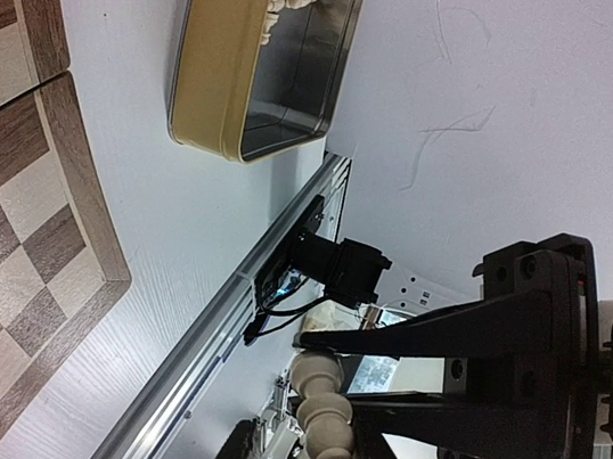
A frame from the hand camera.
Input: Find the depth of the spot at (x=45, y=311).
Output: 164 mm from the camera.
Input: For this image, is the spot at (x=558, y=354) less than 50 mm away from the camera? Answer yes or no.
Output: no
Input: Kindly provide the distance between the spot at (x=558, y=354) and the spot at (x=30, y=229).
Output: I get 209 mm.
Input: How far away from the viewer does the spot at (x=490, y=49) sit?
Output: 439 mm or so.
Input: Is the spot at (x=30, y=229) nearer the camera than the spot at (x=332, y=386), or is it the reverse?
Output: The spot at (x=332, y=386), by the look of it.
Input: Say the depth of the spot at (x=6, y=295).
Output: About 137 mm.
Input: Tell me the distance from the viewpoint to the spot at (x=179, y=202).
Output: Roughly 292 mm.
